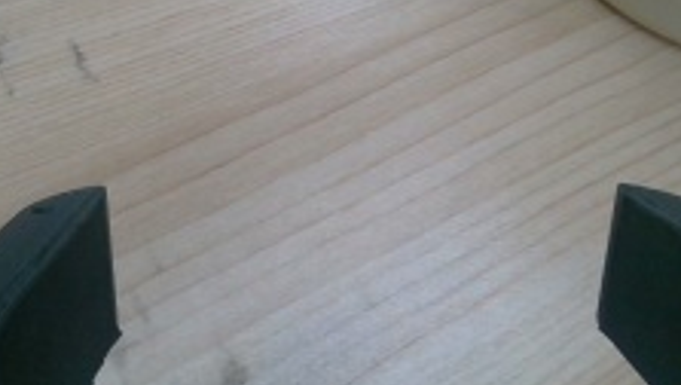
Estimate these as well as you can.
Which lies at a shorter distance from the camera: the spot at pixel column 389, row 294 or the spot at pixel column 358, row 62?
spot at pixel column 389, row 294
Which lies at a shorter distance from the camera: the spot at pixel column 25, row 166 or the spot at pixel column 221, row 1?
spot at pixel column 25, row 166
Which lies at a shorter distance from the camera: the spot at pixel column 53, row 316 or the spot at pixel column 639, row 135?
spot at pixel column 53, row 316
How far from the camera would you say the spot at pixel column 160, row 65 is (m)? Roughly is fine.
0.19
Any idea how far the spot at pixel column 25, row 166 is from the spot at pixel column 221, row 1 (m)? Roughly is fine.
0.08
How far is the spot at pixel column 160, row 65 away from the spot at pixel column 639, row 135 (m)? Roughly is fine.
0.14
